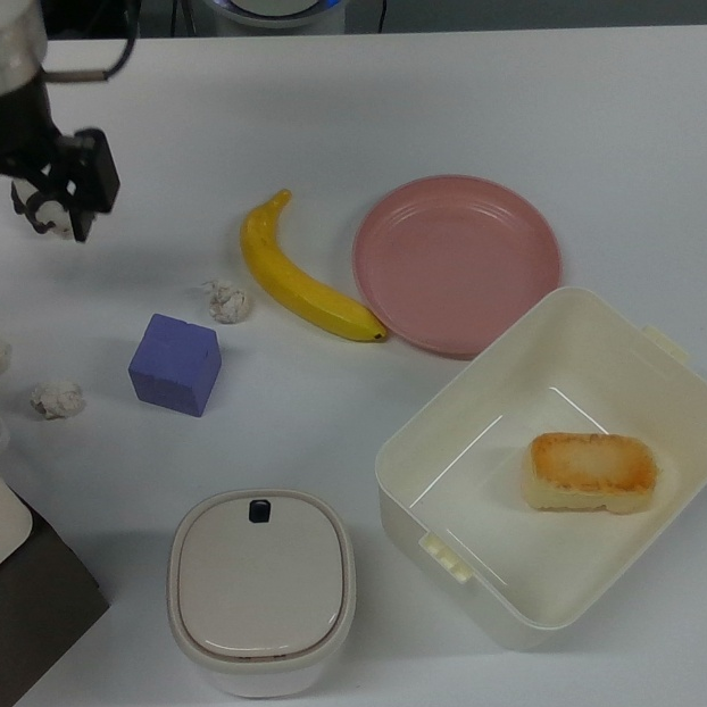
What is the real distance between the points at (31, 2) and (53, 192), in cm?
15.6
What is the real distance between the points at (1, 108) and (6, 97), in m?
0.008
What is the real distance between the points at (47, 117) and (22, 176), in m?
0.06
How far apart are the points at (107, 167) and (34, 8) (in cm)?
13.8
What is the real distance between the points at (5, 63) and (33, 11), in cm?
3.4
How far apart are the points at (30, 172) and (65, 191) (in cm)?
2.9
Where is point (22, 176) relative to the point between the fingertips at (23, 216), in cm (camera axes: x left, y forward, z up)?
-1.9, -6.1, 1.6
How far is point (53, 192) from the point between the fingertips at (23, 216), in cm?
7.3
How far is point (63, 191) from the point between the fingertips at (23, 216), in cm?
7.4
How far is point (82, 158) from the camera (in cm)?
68.4
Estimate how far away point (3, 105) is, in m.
0.63
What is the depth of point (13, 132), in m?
0.65
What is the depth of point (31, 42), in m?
0.60
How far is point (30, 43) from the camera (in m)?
0.60
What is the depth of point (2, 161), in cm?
69.1
